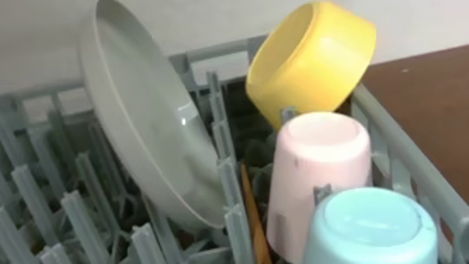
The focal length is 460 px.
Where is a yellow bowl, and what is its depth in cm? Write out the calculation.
Location: (315, 55)
Edge pixels: (270, 120), (347, 11)
Size in the image = √((347 - 270)² + (120 - 11)²) = 133 px
Real size ≈ 10.1 cm
Depth = focal length × real size / size in the image = 460 × 10.1 / 133 = 34.9 cm
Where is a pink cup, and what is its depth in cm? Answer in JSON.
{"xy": [320, 157], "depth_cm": 26.6}
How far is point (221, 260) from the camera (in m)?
0.337
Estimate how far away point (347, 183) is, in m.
0.269
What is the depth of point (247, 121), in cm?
50.4
